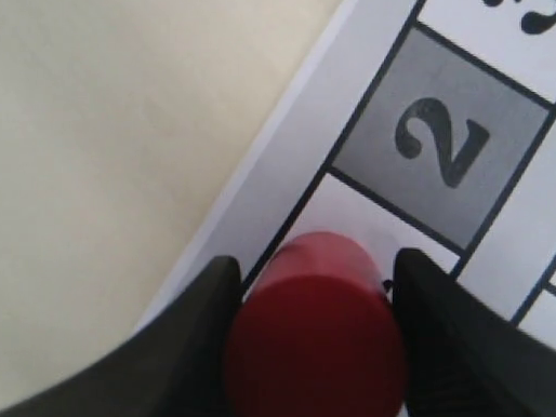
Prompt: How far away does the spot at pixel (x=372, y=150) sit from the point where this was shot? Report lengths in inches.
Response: 5.8 in

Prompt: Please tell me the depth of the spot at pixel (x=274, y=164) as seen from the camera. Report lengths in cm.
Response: 15.1 cm

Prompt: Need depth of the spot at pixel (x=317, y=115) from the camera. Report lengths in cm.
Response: 14.8 cm

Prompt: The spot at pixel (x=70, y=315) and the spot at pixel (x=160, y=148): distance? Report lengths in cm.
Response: 5.6 cm

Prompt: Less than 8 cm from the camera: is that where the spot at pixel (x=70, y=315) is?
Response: nope

